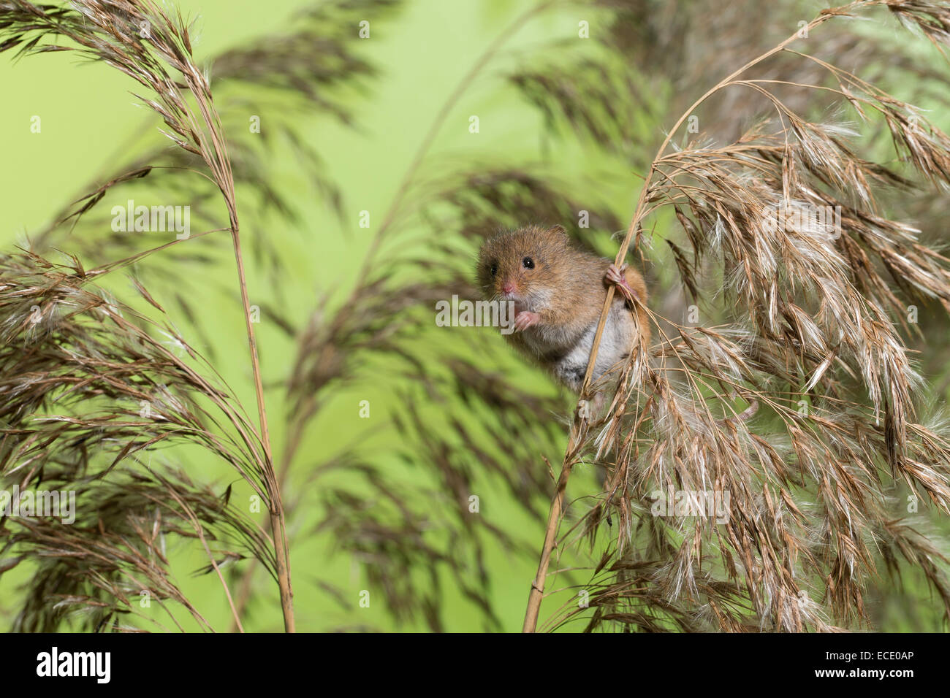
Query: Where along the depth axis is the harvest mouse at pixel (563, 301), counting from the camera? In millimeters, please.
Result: ~235 mm
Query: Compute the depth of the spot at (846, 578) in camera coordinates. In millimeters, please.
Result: ~190 mm
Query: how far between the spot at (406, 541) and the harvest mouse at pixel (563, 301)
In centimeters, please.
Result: ~12 cm
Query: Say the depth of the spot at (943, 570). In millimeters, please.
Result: ~216 mm
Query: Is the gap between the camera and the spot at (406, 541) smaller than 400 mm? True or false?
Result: True
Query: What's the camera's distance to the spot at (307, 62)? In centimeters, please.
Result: ~32 cm
